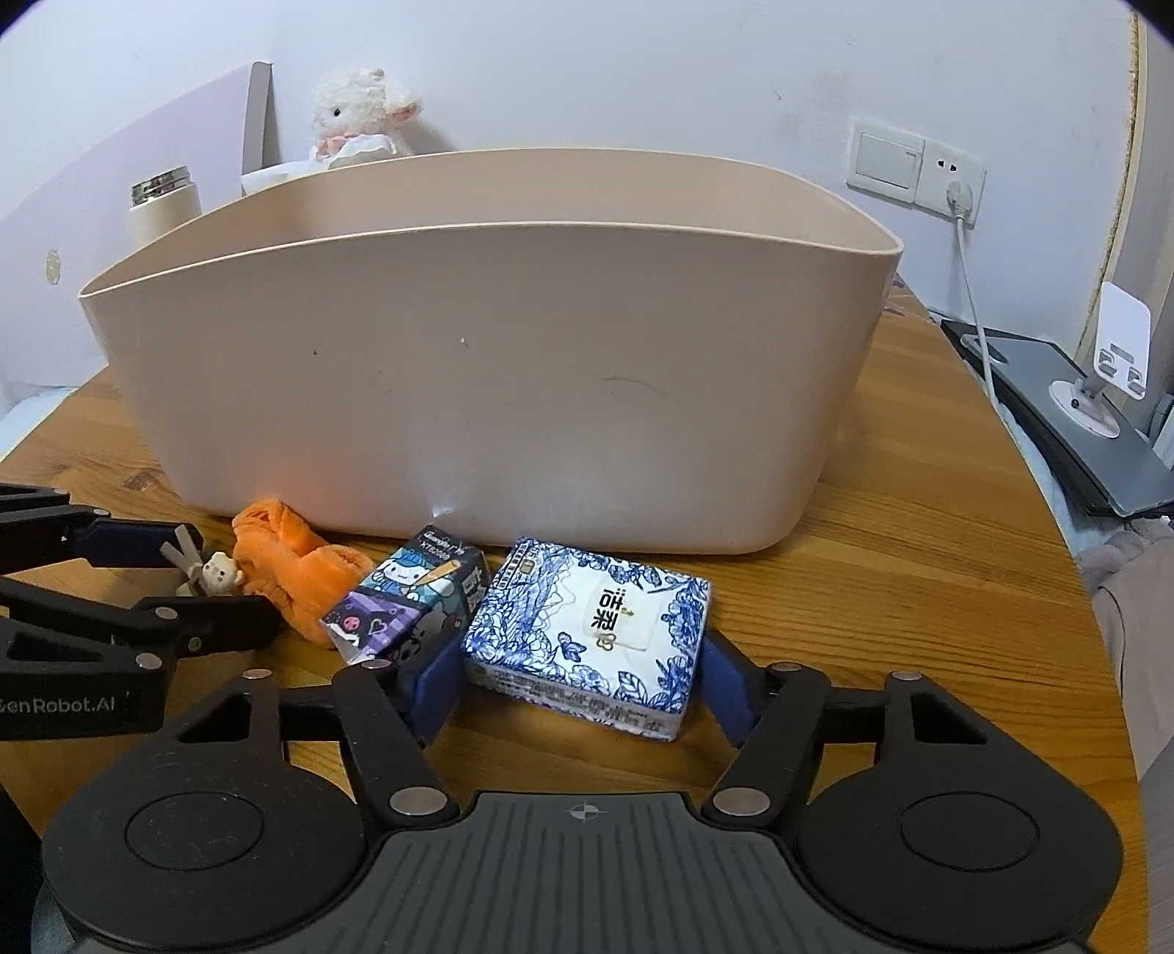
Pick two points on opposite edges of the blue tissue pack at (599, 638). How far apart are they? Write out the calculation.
Physical span ≈ 5.6 cm
Endpoints: (479, 609), (696, 663)
Span in pixels = sqrt((696 - 479)^2 + (663 - 609)^2) = 224 px
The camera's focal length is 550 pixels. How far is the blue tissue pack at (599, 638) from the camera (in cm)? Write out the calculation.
Depth = focal length * physical span / span in pixels = 550 * 5.6 / 224 = 13.8 cm
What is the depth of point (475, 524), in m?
0.174
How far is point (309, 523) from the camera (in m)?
0.186
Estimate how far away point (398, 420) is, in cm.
14.5
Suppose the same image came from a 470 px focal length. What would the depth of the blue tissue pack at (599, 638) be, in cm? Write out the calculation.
Depth = focal length * physical span / span in pixels = 470 * 5.6 / 224 = 11.8 cm
